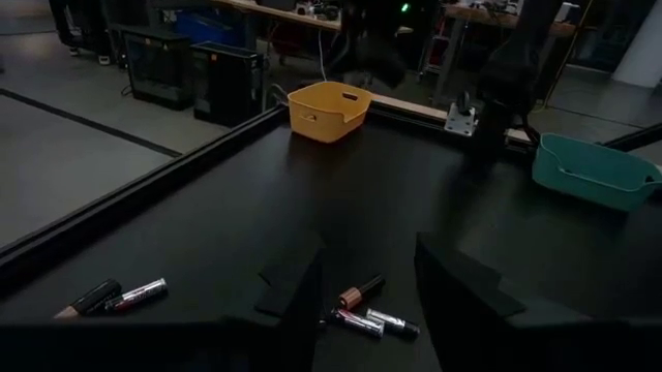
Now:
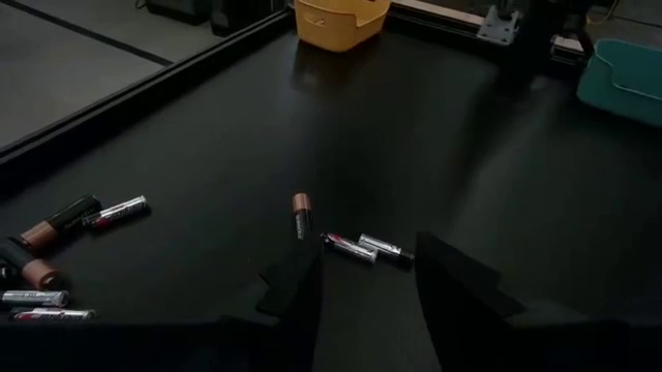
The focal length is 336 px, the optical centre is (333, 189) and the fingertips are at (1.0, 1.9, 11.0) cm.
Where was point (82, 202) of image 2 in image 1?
[105, 286]
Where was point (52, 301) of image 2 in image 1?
out of view
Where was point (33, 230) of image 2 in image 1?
[60, 316]
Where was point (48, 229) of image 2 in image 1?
[73, 313]
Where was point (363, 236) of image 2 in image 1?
[370, 310]
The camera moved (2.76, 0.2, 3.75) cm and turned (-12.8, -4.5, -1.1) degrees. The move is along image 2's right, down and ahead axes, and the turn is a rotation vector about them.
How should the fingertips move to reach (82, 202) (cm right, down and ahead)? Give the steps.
Match in image 1: (105, 286)
Lens distortion: small
Corrected for the turn = (105, 286) rotated by (12.8, 4.5, 1.1) degrees = (148, 202)
Disparity in x = 148 - 82 = 66 px
Pixels from centre = 148 - 333 = -185 px
Depth = (focal length * move right - pixels from centre * move ahead) / disparity = (336 * 2.76 - (-185) * 3.75) / 66 = (927.36 - (-693.75)) / 66 = 1621.11 / 66 = 24.6 cm
Right of the camera: about -18.6 cm
Down from the camera: about 1.0 cm
From the fingertips = (right, down, depth) - fingertips = (-18.6, 1.0, 24.6) - (1.0, 1.9, 11.0) = (-19.6, -0.9, 13.6) cm
If I closed now, would that point be between the fingertips? no
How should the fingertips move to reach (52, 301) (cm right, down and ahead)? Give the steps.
Match in image 1: out of view, so can't triangulate
Estimated depth: about 20.1 cm
Right of the camera: about -17.0 cm
Down from the camera: about 6.8 cm
From the fingertips = (right, down, depth) - fingertips = (-17.0, 6.8, 20.1) - (1.0, 1.9, 11.0) = (-18.0, 4.9, 9.1) cm
If I closed now, would that point be between the fingertips? no
